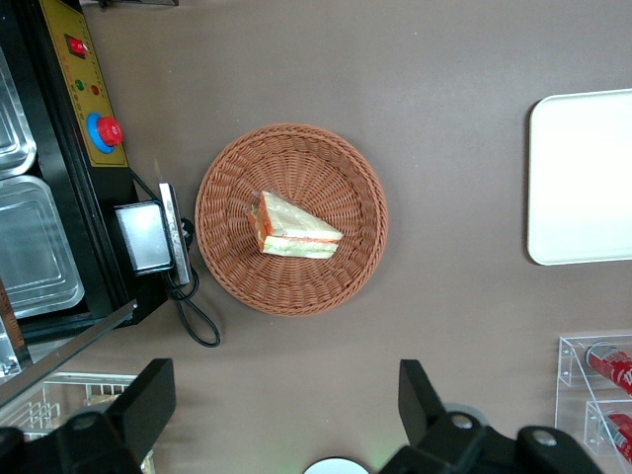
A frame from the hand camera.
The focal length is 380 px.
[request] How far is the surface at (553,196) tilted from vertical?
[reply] 90°.
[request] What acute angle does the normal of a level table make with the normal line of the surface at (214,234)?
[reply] 57°.
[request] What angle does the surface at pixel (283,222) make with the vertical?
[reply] 15°.
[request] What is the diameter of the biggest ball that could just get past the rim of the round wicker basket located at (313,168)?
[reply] 27.4 cm.
